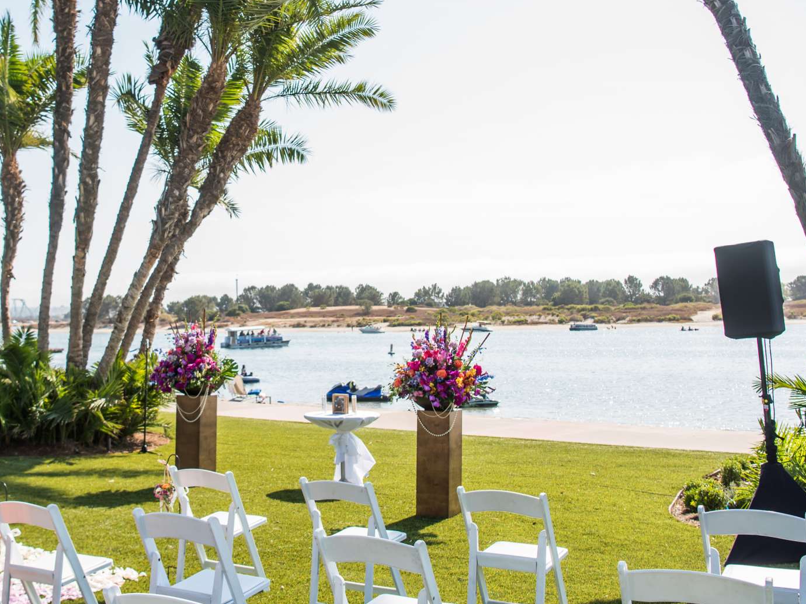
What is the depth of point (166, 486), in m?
5.395
